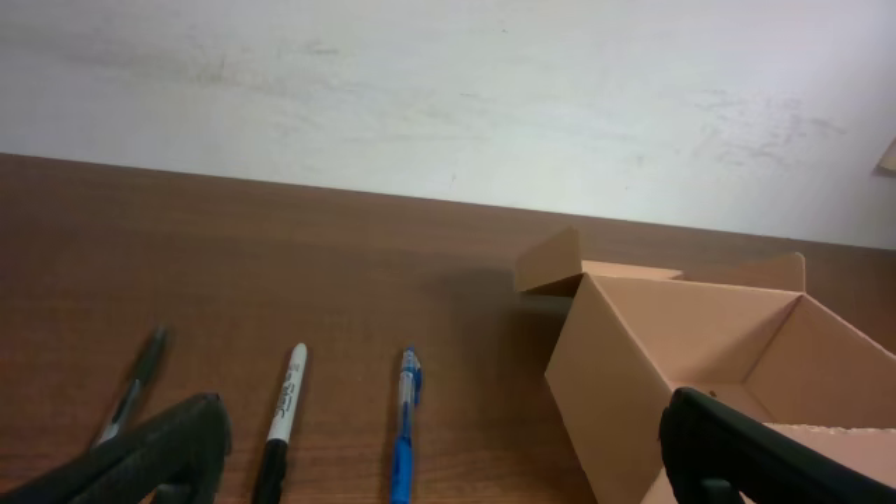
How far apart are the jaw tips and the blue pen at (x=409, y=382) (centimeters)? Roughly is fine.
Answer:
roughly 24 cm
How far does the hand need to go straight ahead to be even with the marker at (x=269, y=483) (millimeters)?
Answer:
Something like 92 mm.
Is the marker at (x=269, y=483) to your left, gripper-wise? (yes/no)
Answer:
yes
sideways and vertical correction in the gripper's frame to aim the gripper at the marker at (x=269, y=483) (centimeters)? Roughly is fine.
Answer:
Shift 10 cm to the left and 15 cm down.
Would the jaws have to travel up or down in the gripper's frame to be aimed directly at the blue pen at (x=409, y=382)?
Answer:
It's down.
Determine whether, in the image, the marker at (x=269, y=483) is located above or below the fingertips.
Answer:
In the image, the marker at (x=269, y=483) is below the fingertips.
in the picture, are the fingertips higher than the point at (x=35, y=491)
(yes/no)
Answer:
Yes.
